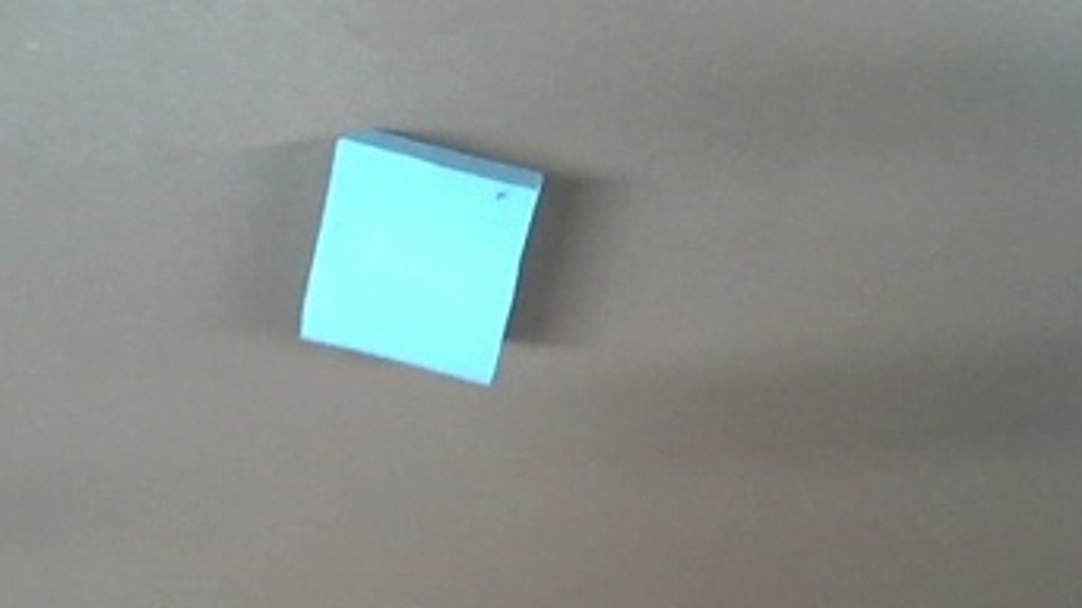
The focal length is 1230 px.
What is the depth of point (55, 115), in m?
0.399
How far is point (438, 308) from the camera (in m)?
0.358
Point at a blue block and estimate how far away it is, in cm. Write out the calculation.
Location: (422, 223)
Edge pixels: (391, 358), (444, 149)
Size in the image = sqrt((444 - 391)**2 + (358 - 149)**2) = 216 px
Actual size ~ 6.2 cm
Distance from the camera = focal length * actual size / size in the image = 1230 * 6.2 / 216 = 35.3 cm
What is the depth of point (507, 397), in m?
0.426
